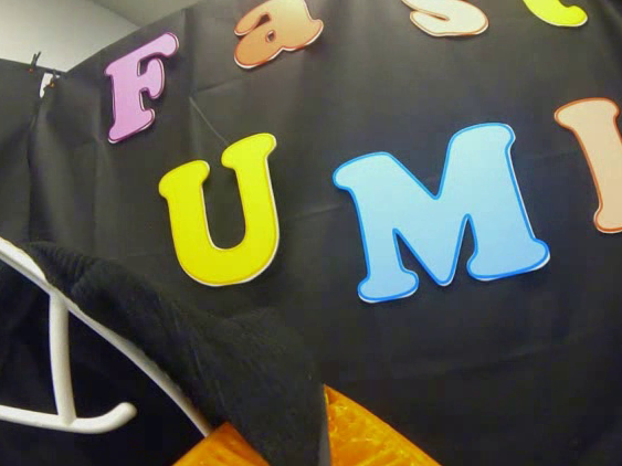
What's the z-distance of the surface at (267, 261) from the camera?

0.633m

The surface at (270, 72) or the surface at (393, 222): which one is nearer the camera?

The surface at (393, 222)

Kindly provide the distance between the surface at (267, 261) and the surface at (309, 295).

0.104m

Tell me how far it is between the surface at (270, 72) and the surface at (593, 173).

0.687m

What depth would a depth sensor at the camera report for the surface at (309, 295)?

0.601m

